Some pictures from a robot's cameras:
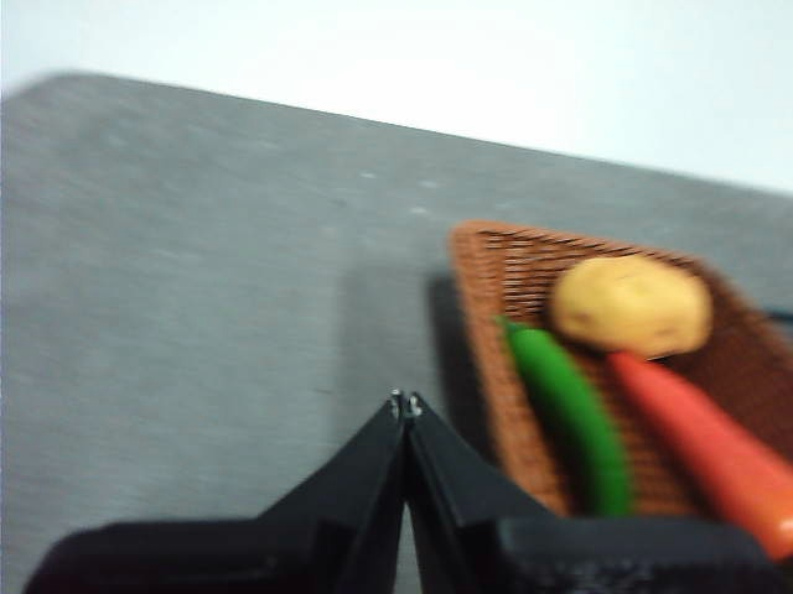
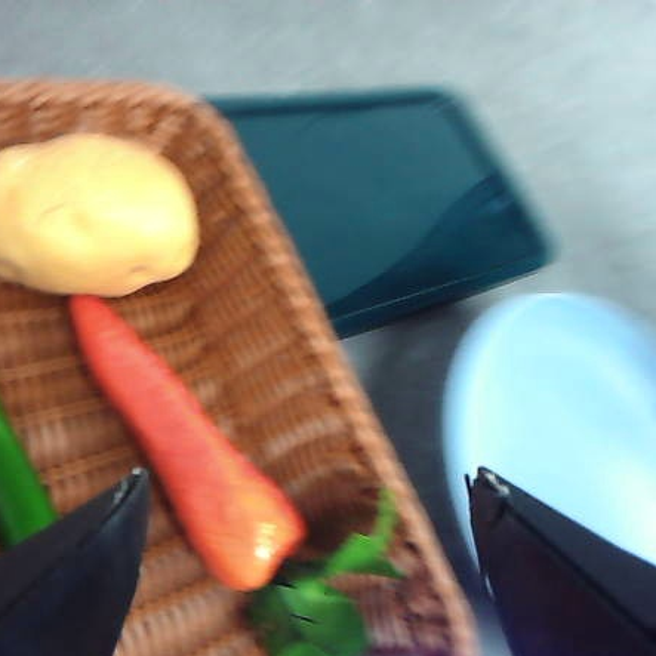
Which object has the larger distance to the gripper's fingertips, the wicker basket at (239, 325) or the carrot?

the wicker basket

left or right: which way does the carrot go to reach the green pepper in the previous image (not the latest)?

left

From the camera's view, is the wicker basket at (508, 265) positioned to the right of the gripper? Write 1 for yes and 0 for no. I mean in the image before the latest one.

1

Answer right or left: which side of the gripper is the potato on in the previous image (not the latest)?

right

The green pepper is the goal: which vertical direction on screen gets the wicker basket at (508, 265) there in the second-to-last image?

down

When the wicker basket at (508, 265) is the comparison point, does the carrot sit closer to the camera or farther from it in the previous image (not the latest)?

closer

